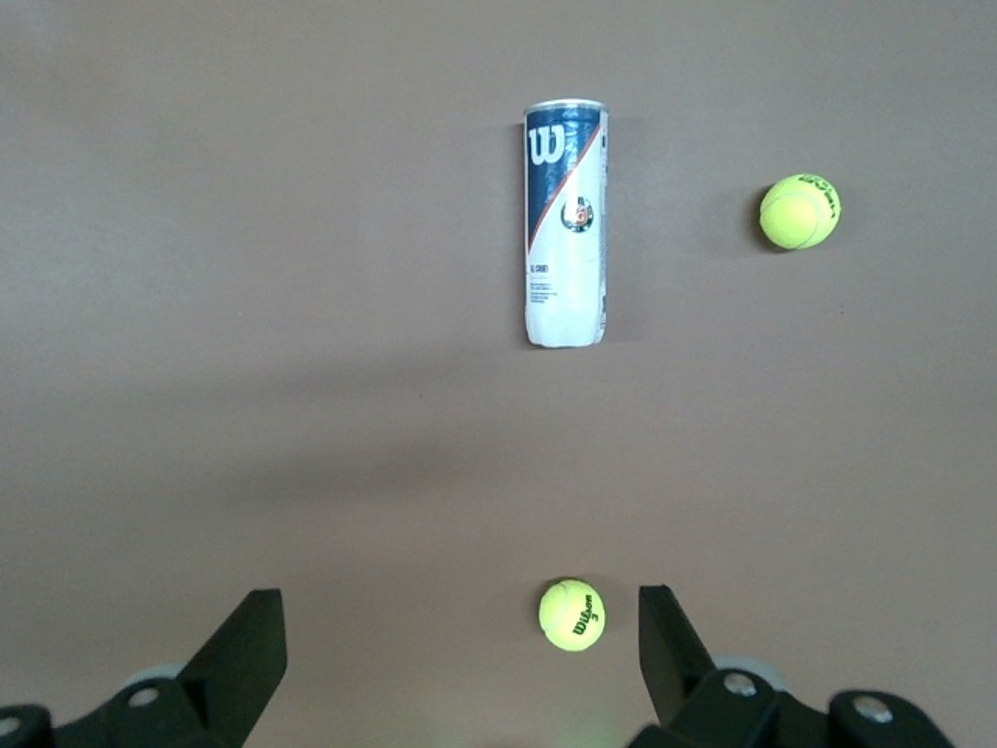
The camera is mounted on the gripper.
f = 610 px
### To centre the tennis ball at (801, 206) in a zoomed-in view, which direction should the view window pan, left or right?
right

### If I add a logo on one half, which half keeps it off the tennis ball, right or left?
left

